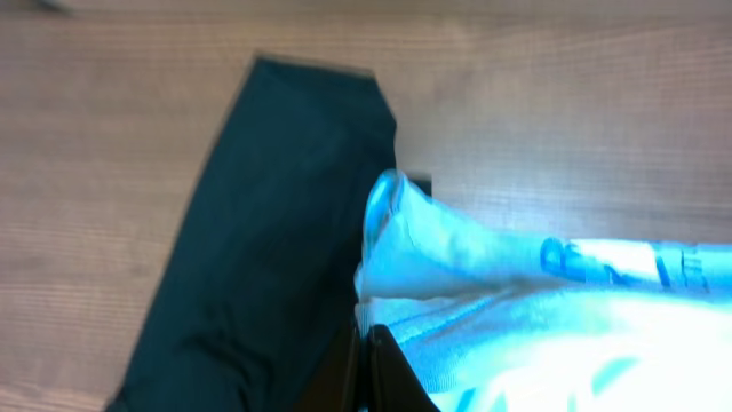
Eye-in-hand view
Query: Could you check if the surface at column 705, row 96 is closer to the camera than 60 centimeters? True or false?
Result: True
Query: Are the camera and the surface at column 365, row 107 separated by more than 20 centimeters? True or false?
Result: True
Query: Guess how far the surface at column 321, row 95 is from the lens. Measure in cm.
Result: Somewhere near 34.2 centimeters.
Query: Is the surface at column 472, row 57 more than 10 centimeters from where the picture was taken? True or false?
Result: True
Query: Estimate how far from the lens the surface at column 517, row 103 is. Measure in cm.
Result: 32.8 centimeters, roughly.
